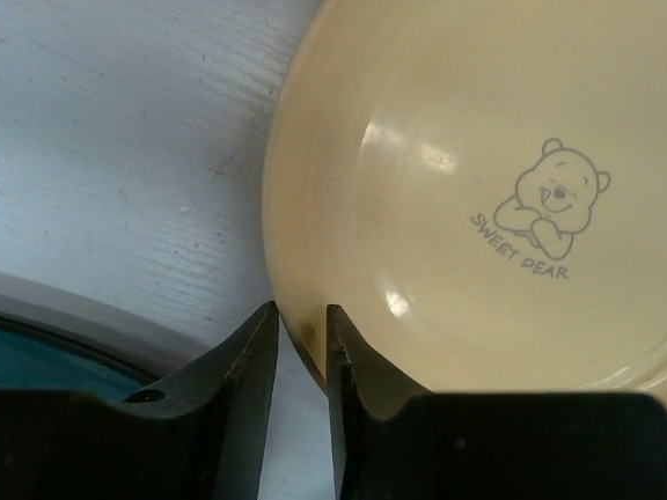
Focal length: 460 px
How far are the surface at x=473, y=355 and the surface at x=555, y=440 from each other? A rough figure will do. 14 cm
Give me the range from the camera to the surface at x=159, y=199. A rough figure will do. 15 cm
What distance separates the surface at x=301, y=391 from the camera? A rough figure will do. 17 cm
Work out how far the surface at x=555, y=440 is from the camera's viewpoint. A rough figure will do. 3 cm
